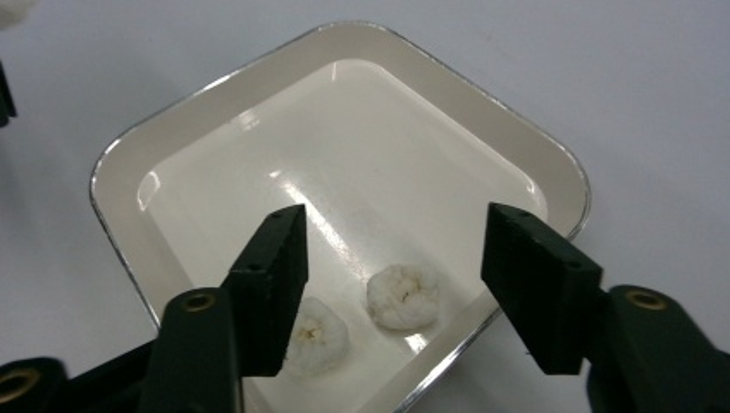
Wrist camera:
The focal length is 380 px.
Query: I want to know how far the point at (710, 166) is from the point at (236, 231). [centimeters] Digits only.
Result: 19.8
Query: Check whether the point at (126, 110) lies at a greater depth than the point at (494, 236).
Result: yep
Query: how about the point at (155, 140), is it farther than 30 centimeters from the camera
Result: nope
Query: quick q: the point at (302, 370) farther from cam than the point at (97, 157)?
Result: nope
